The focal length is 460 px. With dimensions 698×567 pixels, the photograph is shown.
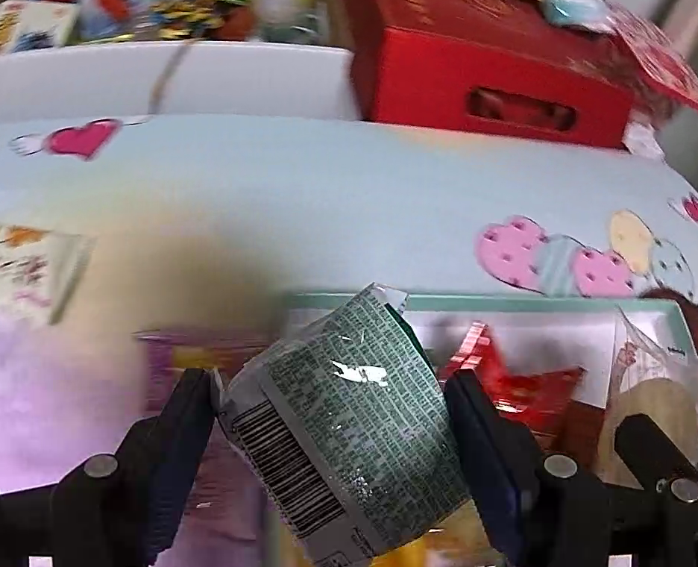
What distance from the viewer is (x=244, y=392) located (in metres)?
0.106

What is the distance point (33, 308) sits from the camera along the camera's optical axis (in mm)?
206

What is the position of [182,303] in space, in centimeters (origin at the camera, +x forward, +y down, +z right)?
(24.6, 1.2, -9.3)

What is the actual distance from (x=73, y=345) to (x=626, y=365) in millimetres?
280

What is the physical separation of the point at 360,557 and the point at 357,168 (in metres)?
0.276

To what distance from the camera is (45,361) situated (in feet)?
0.683

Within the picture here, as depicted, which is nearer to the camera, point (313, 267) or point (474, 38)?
point (313, 267)

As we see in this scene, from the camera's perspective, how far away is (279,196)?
29.9 centimetres

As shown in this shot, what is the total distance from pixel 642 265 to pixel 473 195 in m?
0.163

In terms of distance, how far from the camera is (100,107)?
1.066 feet

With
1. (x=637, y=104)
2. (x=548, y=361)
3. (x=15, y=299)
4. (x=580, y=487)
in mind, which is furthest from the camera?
(x=637, y=104)

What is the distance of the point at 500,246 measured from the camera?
317 millimetres

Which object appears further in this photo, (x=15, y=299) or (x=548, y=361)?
(x=548, y=361)

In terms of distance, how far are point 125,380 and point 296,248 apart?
0.423ft

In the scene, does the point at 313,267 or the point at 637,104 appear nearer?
the point at 313,267

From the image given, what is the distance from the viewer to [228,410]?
106 millimetres

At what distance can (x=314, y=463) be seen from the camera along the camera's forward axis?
0.102 meters

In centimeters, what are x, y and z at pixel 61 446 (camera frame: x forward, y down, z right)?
(19.0, 8.5, -14.4)

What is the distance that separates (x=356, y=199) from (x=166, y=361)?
6.82 inches

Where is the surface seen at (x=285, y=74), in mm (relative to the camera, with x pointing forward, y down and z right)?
(343, -169, -50)

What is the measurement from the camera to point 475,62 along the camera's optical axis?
1.297ft

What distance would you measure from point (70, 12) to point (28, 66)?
0.459ft

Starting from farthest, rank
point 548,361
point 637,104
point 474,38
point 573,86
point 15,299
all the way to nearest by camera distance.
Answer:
point 637,104, point 573,86, point 474,38, point 548,361, point 15,299
